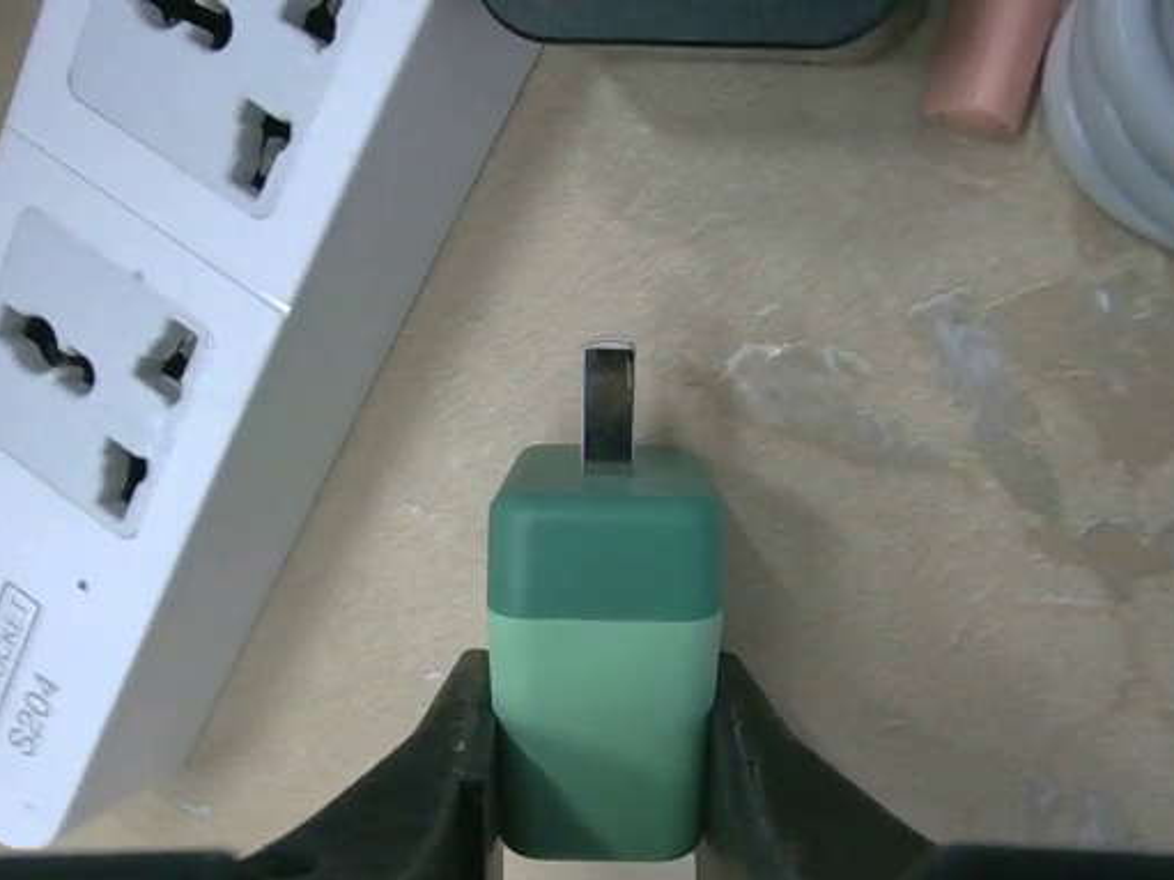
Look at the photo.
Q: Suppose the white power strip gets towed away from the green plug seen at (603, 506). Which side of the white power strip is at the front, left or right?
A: Left
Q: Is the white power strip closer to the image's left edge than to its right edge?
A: Yes
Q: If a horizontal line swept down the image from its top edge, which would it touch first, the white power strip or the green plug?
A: The white power strip
